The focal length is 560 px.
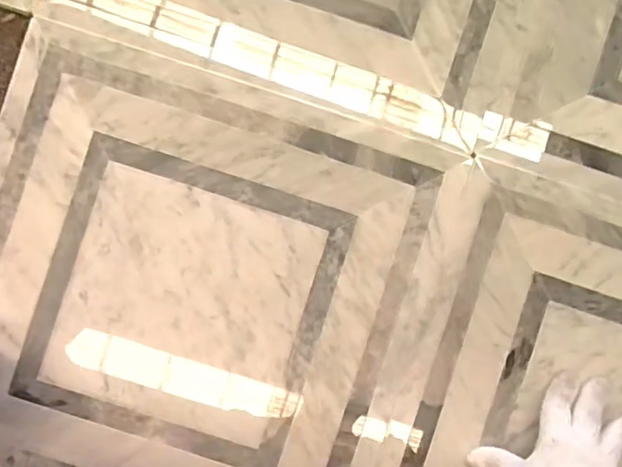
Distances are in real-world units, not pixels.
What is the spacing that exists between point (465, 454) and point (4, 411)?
39.9 centimetres

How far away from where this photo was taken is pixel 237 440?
1.529 feet

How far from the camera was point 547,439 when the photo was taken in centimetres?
40.4

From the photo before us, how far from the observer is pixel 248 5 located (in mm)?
524

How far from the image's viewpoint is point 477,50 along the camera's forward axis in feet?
1.659

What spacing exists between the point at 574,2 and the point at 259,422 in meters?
0.460

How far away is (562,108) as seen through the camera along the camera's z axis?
0.496m

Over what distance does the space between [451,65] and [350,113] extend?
3.87 inches

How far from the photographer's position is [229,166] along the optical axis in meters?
0.496

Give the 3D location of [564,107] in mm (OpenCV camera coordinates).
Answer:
(223, -108, 496)

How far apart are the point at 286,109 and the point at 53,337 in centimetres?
28.2

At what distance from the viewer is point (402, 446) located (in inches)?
18.17

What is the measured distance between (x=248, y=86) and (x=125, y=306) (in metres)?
0.219

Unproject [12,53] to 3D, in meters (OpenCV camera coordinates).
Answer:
(-0.262, -0.155, 0.525)

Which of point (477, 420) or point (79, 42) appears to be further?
point (79, 42)

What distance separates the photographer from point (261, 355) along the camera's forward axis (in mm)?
474

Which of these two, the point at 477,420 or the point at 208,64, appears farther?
the point at 208,64

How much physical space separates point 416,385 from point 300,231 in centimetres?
16.8

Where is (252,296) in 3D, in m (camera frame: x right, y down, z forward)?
(-0.050, 0.056, 0.480)

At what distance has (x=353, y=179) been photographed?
19.41 inches
